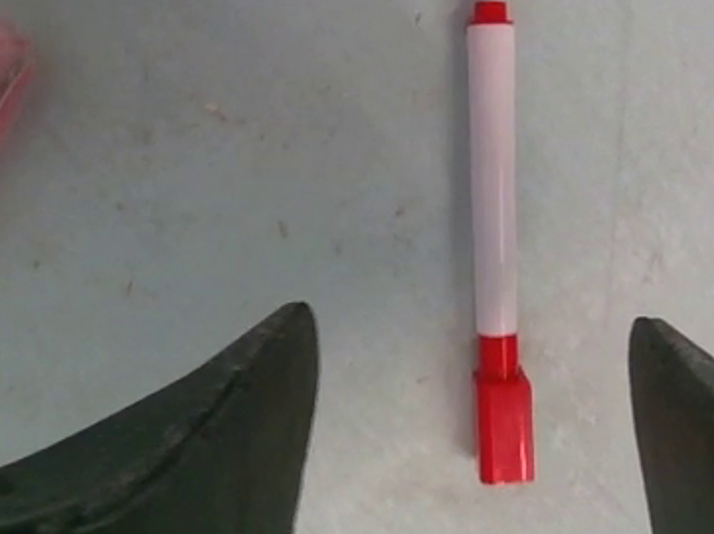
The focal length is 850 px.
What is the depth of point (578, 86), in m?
0.189
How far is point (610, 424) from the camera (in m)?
0.204
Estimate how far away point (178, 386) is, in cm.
11.0
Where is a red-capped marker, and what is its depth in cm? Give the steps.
Position in the image: (499, 378)
Edge pixels: (485, 0), (507, 481)
Size in pixels = √((507 - 485)² + (481 - 0)²) = 482 px
Real size ≈ 10.4 cm
Distance = focal length · real size / size in pixels = 850 · 10.4 / 482 = 18.3 cm
